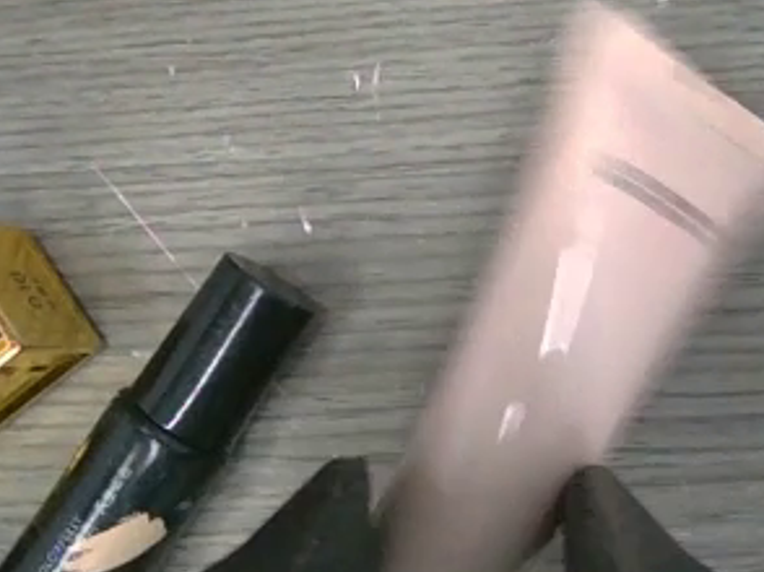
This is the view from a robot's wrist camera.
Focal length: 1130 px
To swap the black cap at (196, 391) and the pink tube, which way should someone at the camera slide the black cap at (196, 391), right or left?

right

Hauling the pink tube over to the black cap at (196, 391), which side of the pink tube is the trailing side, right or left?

right

